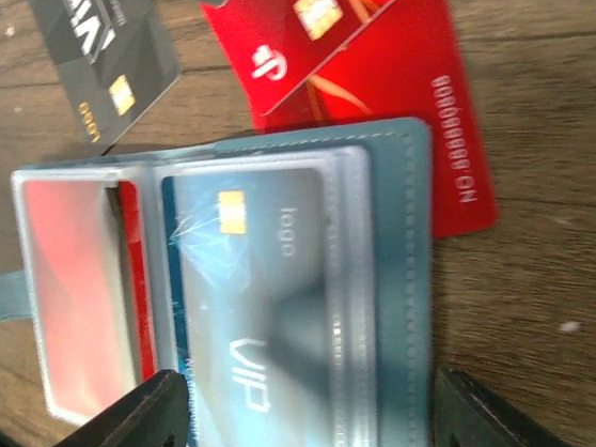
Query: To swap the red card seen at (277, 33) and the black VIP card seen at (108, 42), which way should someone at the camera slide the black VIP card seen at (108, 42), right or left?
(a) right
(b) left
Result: a
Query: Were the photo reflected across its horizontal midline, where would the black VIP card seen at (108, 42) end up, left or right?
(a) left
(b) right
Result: a
